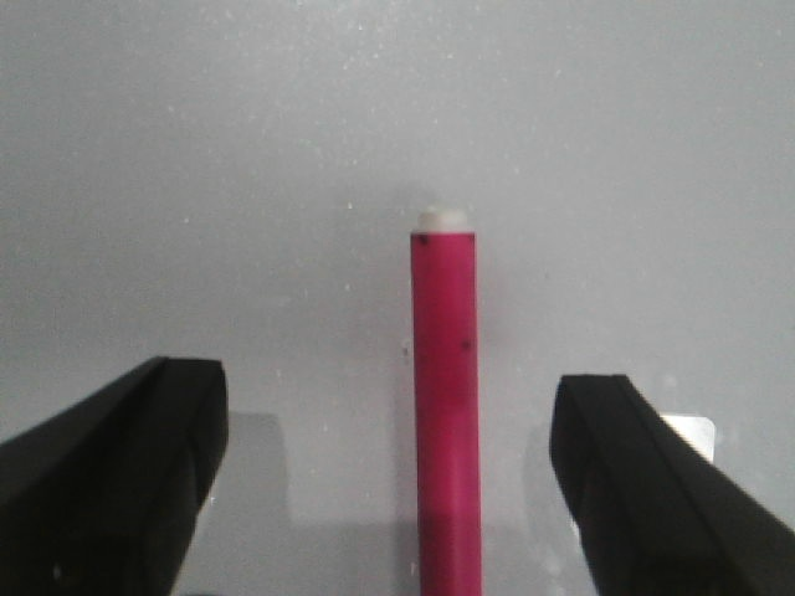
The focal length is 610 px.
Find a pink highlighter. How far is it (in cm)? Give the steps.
Location: (442, 239)
Opposite edges: (417, 403), (477, 402)
Apparent size = √((477 - 417)² + (403 - 402)²) = 60 px
Physical size ≈ 1.5 cm
Depth = focal length · physical size / apparent size = 610 · 1.5 / 60 = 15.2 cm
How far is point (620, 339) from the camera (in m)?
0.16
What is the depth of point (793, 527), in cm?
15.7
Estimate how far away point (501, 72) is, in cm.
15.3
